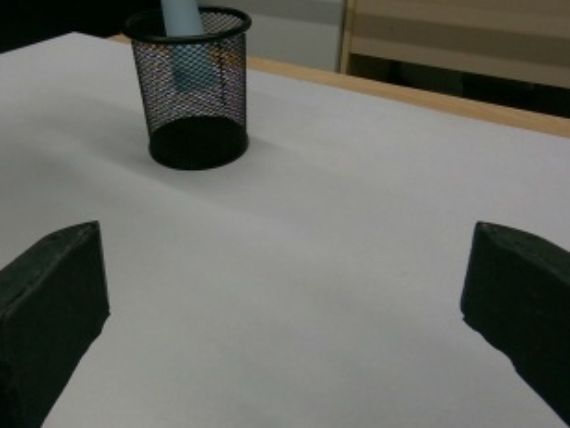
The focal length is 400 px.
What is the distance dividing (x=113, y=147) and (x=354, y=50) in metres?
1.333

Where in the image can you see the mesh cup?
(195, 89)

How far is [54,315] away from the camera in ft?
0.225

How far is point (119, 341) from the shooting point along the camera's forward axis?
0.187 metres

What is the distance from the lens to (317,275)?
0.227 meters

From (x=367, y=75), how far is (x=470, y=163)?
1.511 metres

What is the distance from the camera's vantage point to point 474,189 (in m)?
0.295

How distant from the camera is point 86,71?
476 mm

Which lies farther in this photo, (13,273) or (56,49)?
(56,49)

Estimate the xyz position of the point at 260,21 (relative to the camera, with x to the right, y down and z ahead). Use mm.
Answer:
(-98, -741, 1535)

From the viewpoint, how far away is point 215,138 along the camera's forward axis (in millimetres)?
297

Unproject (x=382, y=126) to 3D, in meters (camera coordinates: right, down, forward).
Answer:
(0.086, -0.078, 0.370)

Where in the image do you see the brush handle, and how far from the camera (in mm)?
(182, 19), 259 mm

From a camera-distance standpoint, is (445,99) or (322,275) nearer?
(322,275)

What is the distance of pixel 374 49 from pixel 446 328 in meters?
1.422

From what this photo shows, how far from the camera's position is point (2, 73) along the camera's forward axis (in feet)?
1.540

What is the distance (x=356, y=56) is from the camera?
5.065 feet

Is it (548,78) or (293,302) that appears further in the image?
(548,78)

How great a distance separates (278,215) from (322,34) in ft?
4.447
